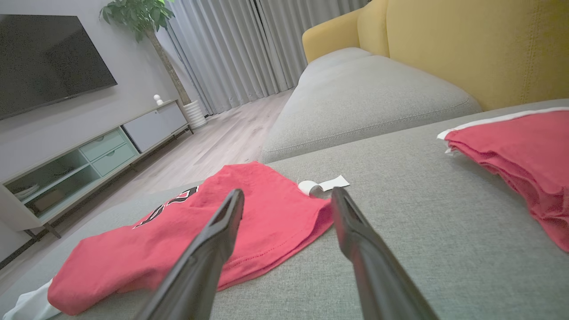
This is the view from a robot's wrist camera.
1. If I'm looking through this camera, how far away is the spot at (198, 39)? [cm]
338.6 cm.
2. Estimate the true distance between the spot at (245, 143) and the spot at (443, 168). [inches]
67.9 in.
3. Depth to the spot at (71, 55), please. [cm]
195.4 cm.
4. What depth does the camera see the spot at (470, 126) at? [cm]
22.8 cm.
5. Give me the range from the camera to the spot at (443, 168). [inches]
9.3 in.
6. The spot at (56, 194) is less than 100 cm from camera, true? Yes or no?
No.
